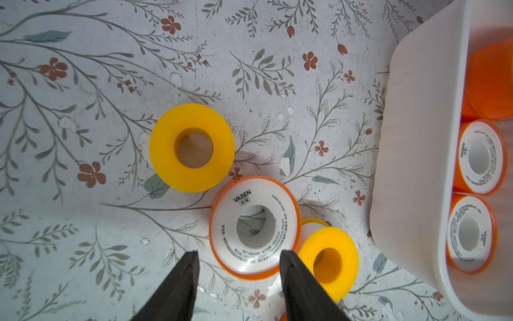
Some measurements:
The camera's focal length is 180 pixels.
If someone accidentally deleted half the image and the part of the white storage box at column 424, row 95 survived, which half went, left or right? left
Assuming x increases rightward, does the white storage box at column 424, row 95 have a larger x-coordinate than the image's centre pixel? yes
